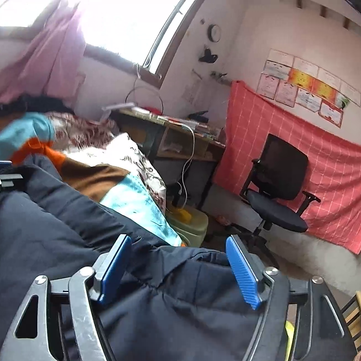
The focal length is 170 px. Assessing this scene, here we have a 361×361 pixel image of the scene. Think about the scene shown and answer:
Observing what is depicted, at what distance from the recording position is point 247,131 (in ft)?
4.678

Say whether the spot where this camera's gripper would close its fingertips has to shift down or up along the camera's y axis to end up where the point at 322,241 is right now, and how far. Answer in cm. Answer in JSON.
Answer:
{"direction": "down", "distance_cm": 51.0}

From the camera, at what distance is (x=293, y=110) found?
1.248 m

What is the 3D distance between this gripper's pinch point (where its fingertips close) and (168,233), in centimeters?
24.0

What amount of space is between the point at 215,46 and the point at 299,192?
153.9 centimetres

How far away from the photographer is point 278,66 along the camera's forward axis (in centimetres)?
124.0

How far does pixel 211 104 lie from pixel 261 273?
176.3 cm

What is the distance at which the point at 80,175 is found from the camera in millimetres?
354

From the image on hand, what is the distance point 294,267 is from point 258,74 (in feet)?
6.454

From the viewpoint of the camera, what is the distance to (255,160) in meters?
1.032

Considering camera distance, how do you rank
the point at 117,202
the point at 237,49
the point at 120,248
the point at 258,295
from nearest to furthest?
1. the point at 258,295
2. the point at 120,248
3. the point at 117,202
4. the point at 237,49

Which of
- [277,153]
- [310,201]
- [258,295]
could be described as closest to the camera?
[258,295]

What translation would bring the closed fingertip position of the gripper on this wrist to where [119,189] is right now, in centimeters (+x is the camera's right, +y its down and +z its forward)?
(-13.1, -2.5, 21.9)

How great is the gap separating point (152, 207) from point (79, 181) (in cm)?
18.3

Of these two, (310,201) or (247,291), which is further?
(310,201)

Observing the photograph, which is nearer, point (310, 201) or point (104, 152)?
point (104, 152)

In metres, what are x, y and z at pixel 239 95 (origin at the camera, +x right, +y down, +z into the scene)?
(0.560, -0.813, 1.412)

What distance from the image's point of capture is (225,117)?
1.540 meters

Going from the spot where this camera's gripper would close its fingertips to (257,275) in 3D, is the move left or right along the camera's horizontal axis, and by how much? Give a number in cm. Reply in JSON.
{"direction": "right", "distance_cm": 3.8}

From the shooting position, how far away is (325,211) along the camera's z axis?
43.66 inches

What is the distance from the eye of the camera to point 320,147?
1.108 metres

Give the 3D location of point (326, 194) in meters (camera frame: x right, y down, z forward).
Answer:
(1.312, 0.095, 1.103)

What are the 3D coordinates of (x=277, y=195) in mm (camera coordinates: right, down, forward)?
(799, 117, 1237)

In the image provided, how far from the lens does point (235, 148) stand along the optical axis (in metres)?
1.491

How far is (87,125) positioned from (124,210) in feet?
1.524

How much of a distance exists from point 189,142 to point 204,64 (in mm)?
933

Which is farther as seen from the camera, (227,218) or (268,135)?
(227,218)
